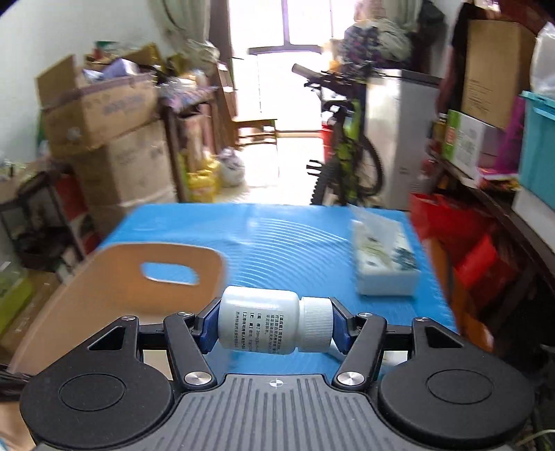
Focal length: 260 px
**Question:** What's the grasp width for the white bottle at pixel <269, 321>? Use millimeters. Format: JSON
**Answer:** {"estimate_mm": 30}

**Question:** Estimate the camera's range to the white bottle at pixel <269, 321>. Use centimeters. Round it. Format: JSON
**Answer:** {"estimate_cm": 11}

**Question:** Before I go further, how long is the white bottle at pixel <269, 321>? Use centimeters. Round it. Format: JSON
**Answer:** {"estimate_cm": 5}

